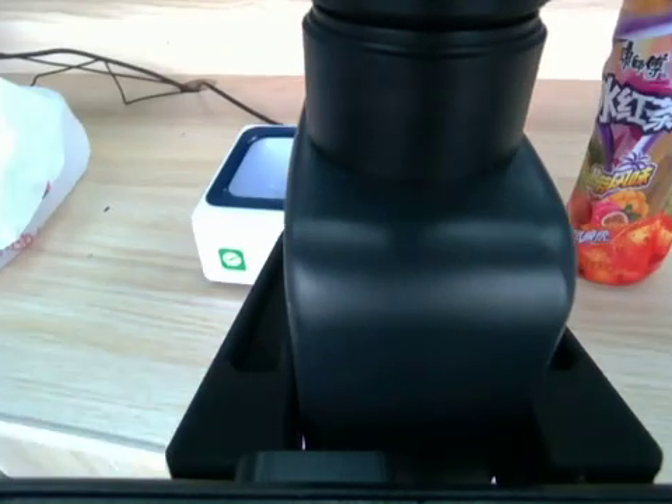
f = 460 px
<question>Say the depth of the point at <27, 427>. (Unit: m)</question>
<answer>I'd say 0.268 m.</answer>
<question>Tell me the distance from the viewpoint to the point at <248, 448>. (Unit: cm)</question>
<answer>About 6.8 cm from the camera.</answer>
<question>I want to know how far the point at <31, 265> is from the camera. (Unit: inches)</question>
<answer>14.7 in from the camera.</answer>
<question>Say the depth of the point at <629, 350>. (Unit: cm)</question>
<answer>26.4 cm from the camera.</answer>
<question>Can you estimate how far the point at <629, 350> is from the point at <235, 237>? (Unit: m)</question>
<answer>It's about 0.246 m.</answer>
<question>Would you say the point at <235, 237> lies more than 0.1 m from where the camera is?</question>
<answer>Yes</answer>
